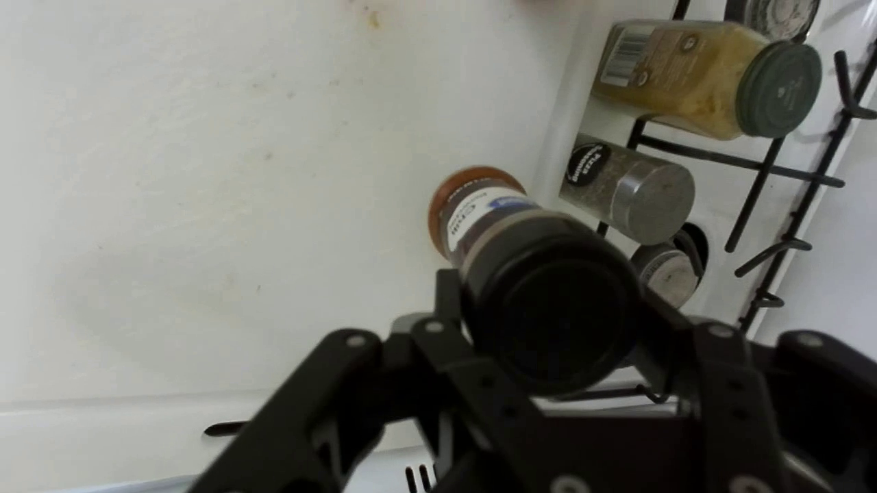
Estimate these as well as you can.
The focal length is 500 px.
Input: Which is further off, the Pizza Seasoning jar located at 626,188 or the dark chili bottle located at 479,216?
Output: The Pizza Seasoning jar
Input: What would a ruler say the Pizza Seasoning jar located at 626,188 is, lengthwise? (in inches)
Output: 3 inches
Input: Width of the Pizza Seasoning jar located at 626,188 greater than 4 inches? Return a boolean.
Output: False
